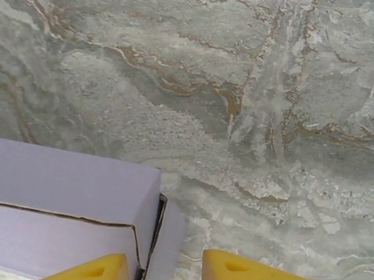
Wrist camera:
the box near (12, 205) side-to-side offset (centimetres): left 5.2
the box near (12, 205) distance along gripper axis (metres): 0.027
